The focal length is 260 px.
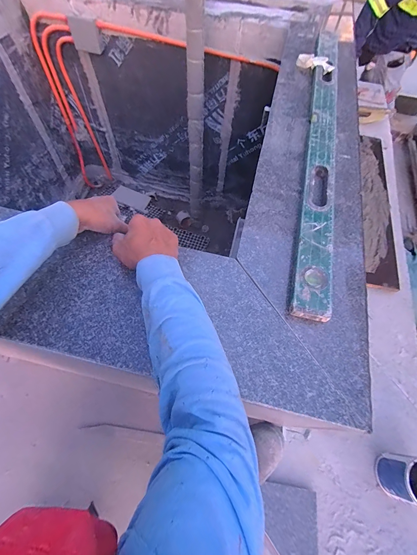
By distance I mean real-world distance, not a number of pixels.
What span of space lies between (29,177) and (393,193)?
185.2 centimetres

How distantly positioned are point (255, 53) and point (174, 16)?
14.75 inches

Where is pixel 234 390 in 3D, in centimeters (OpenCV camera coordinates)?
(2.8, 12.4, 28.8)

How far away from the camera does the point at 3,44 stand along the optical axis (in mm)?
1130

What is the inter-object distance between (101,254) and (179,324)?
21.9 centimetres

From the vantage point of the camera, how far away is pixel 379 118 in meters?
1.449

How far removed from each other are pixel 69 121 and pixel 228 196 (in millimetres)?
1078

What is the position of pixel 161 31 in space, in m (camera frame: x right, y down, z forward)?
(-0.206, -1.087, 1.163)

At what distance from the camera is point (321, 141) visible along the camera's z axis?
592 millimetres

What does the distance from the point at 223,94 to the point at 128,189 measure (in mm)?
971

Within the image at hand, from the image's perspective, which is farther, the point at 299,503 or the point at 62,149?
the point at 62,149

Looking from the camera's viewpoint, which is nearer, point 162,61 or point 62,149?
point 162,61

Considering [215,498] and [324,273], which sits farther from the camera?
[324,273]

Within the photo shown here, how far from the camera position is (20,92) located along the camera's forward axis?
124.8 cm

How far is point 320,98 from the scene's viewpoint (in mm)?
675

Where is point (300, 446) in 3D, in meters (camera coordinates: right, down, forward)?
(0.250, 0.460, 0.717)

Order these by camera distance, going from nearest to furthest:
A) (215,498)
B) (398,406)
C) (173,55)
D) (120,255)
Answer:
(215,498)
(120,255)
(398,406)
(173,55)

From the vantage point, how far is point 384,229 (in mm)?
1044

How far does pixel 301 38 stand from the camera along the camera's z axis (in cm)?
87.8

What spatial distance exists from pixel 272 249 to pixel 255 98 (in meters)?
1.227

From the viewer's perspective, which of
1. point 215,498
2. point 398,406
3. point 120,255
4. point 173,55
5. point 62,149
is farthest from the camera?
point 62,149

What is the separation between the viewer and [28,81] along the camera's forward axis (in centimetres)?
127.2

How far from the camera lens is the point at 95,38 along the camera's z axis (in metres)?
1.213
